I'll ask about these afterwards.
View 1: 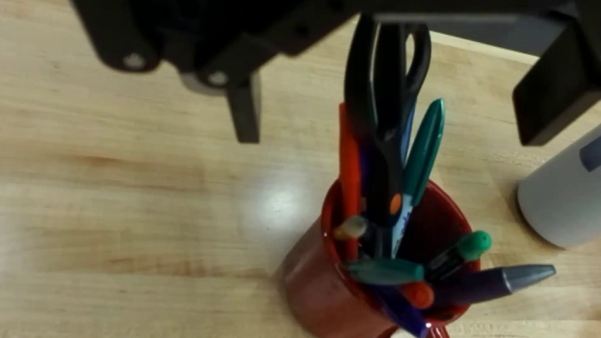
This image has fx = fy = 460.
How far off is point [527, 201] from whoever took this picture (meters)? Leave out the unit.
0.356
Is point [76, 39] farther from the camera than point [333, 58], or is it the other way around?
point [333, 58]
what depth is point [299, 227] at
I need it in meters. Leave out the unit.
0.284
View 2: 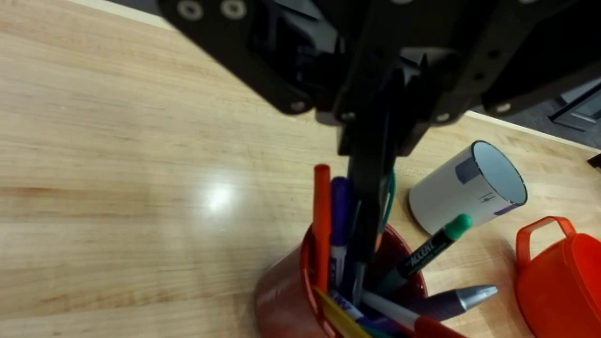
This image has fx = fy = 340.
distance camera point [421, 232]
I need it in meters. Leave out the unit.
0.378
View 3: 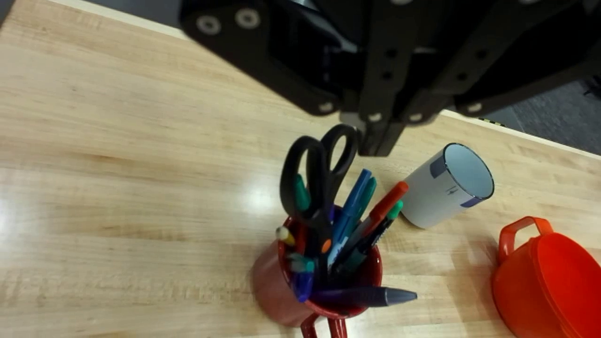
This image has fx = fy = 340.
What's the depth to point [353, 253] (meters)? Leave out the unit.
0.230
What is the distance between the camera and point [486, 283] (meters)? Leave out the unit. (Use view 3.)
0.420
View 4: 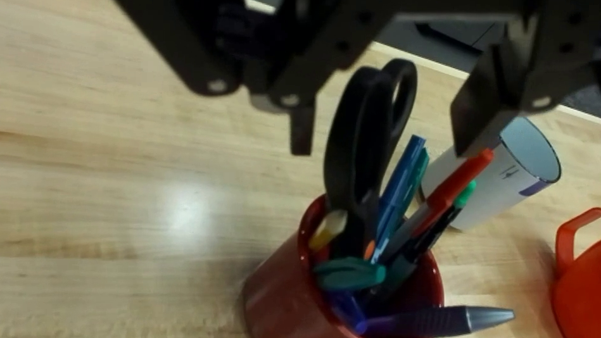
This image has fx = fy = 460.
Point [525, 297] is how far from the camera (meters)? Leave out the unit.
0.426
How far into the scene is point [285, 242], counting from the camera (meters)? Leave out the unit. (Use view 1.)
0.275
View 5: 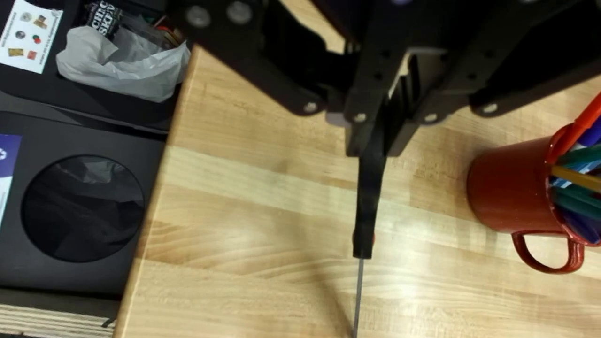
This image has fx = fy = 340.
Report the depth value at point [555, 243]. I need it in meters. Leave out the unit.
0.274
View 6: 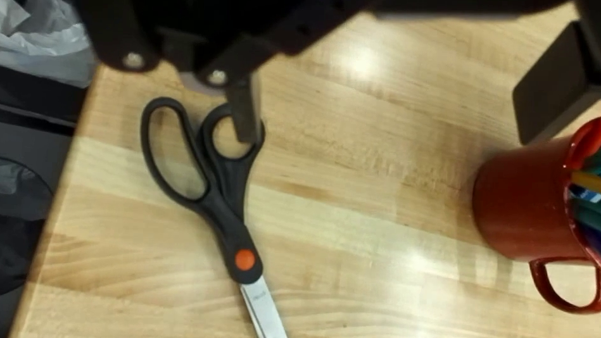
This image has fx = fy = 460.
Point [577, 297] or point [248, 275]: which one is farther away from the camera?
point [577, 297]
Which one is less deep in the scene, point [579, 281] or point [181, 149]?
point [181, 149]
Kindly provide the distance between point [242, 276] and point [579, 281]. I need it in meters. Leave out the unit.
0.240
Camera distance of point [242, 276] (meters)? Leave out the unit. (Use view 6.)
0.219
